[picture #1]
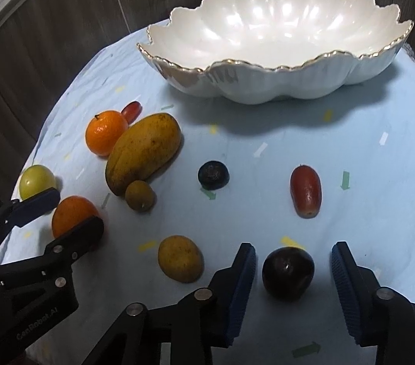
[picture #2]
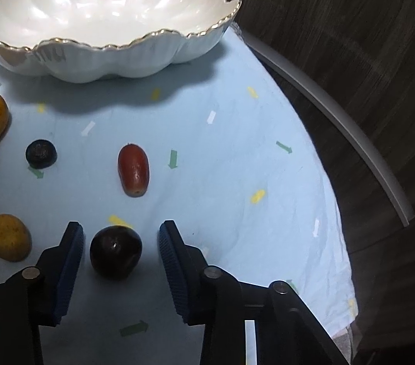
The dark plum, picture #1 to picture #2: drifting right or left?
left
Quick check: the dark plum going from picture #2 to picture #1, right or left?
right
